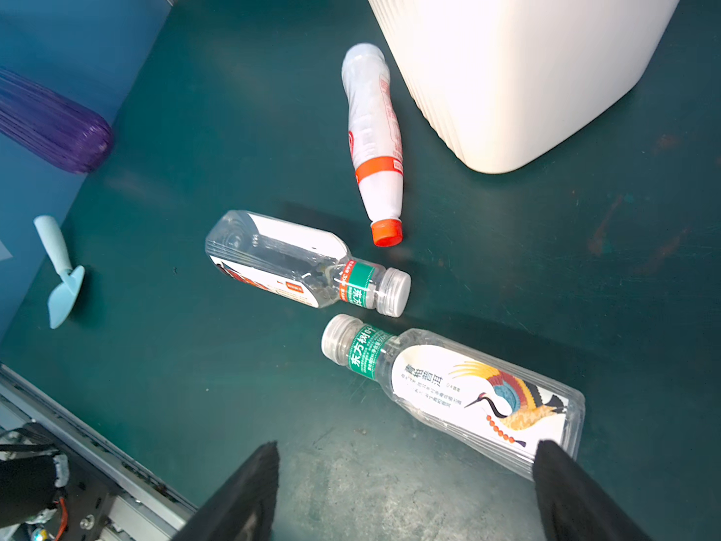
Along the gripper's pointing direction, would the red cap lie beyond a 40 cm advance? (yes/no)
no
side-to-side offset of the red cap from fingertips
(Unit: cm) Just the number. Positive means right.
-0.9
